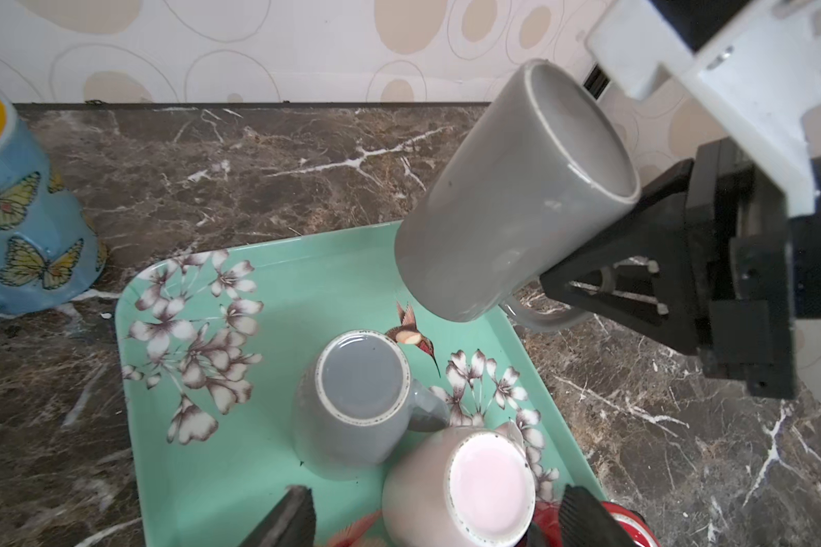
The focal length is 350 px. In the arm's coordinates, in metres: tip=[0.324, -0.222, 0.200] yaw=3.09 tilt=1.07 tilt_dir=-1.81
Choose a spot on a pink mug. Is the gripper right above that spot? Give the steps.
Pink mug: pixel (471, 492)
Where the gripper would land: (355, 531)
Error right in the image: about 0.044 m
Error up in the image: about 0.013 m
Image right, in the arm's axes = (cos(yaw), sin(yaw)) = (cos(3.09), sin(3.09)) = (-0.999, 0.052)
Image up, in the arm's axes = (-sin(yaw), cos(yaw)) = (-0.052, -0.999)
Move = error right * image right + error up * image up = 0.044 * (-0.999, 0.052) + 0.013 * (-0.052, -0.999) = (-0.045, -0.011) m
Target = tip + move = (0.324, -0.222) + (-0.045, -0.011) = (0.279, -0.233) m
Length of the move = sqrt((-0.045)^2 + (-0.011)^2) = 0.046 m
Lined up (within 0.02 m)? 0.046 >= 0.02, so no
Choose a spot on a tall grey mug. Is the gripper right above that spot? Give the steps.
Tall grey mug: pixel (510, 192)
Where the gripper would land: (355, 531)
Error right in the image: about 0.026 m
Error up in the image: about 0.110 m
Image right, in the arm's axes = (cos(yaw), sin(yaw)) = (cos(3.09), sin(3.09)) = (-0.999, 0.052)
Image up, in the arm's axes = (-sin(yaw), cos(yaw)) = (-0.052, -0.999)
Move = error right * image right + error up * image up = 0.026 * (-0.999, 0.052) + 0.110 * (-0.052, -0.999) = (-0.032, -0.109) m
Target = tip + move = (0.324, -0.222) + (-0.032, -0.109) = (0.292, -0.331) m
Length of the move = sqrt((-0.032)^2 + (-0.109)^2) = 0.114 m
Lined up (within 0.02 m)? 0.114 >= 0.02, so no
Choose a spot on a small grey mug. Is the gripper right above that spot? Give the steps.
Small grey mug: pixel (360, 391)
Where the gripper would land: (355, 531)
Error right in the image: about -0.017 m
Error up in the image: about 0.057 m
Image right, in the arm's axes = (cos(yaw), sin(yaw)) = (cos(3.09), sin(3.09)) = (-0.999, 0.052)
Image up, in the arm's axes = (-sin(yaw), cos(yaw)) = (-0.052, -0.999)
Move = error right * image right + error up * image up = -0.017 * (-0.999, 0.052) + 0.057 * (-0.052, -0.999) = (0.014, -0.058) m
Target = tip + move = (0.324, -0.222) + (0.014, -0.058) = (0.338, -0.280) m
Length of the move = sqrt(0.014^2 + (-0.058)^2) = 0.060 m
Lined up (within 0.02 m)? 0.060 >= 0.02, so no
